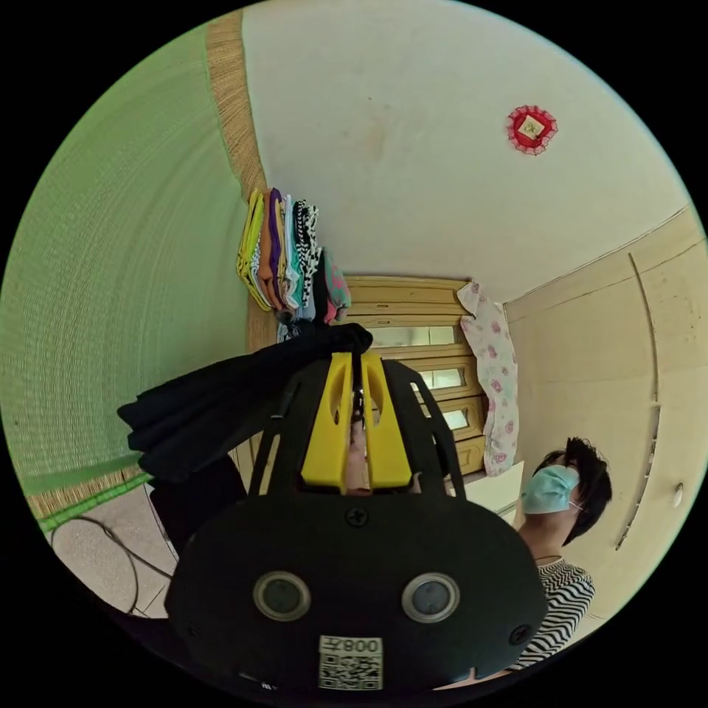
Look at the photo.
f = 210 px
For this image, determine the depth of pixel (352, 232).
about 127.9 centimetres
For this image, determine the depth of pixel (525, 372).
about 243.3 centimetres
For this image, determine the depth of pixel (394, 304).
about 183.9 centimetres
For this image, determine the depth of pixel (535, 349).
about 226.3 centimetres
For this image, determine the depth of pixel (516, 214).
about 93.8 centimetres
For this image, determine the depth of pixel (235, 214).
about 53.3 centimetres
